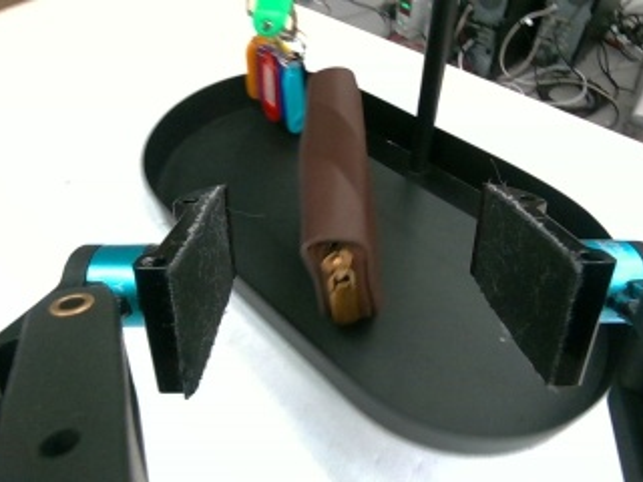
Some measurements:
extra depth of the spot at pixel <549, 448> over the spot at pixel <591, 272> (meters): 0.114
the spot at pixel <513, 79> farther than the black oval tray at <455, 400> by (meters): 1.229
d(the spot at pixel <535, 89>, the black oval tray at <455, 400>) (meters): 1.453
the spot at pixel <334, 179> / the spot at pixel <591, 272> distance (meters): 0.133
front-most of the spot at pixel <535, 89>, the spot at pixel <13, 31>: spot at pixel <13, 31>
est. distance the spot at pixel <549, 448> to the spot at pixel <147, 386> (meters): 0.181
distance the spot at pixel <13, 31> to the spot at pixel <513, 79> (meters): 1.392
